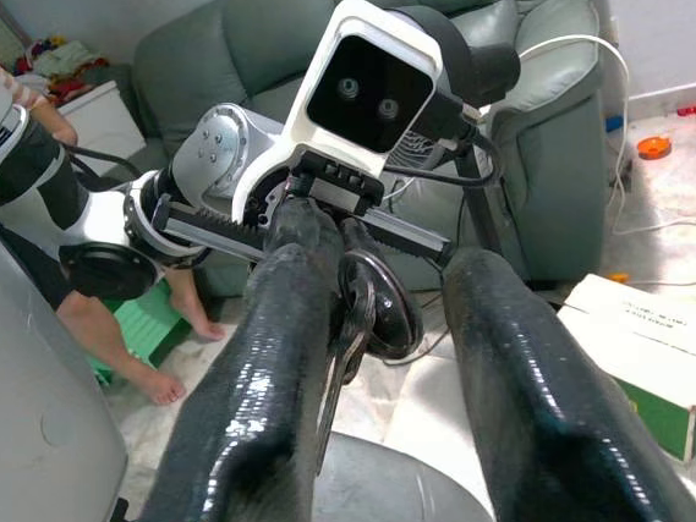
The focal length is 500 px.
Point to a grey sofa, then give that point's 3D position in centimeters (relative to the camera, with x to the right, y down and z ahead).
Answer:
(549, 95), at (33.5, -27.4, 80.4)

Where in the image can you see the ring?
(384, 307)

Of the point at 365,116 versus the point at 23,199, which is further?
the point at 23,199

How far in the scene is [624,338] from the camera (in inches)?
32.12

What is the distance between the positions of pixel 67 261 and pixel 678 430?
85.6 centimetres

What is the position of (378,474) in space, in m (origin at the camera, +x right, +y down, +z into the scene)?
(0.024, 0.166, 0.383)

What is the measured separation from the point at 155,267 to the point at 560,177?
759mm

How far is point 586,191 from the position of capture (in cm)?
89.0

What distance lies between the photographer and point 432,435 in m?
0.984

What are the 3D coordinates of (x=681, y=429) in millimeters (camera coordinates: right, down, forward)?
(516, 261, 744)

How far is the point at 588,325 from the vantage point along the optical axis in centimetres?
84.9

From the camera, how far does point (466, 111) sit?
0.711ft

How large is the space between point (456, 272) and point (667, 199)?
122.4 cm

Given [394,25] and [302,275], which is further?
[394,25]

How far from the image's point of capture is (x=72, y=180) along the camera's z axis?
0.327m

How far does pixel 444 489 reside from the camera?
416 mm

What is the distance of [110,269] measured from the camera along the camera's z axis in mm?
346

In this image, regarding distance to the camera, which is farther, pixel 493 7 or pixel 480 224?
pixel 493 7

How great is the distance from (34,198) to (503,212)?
801 mm
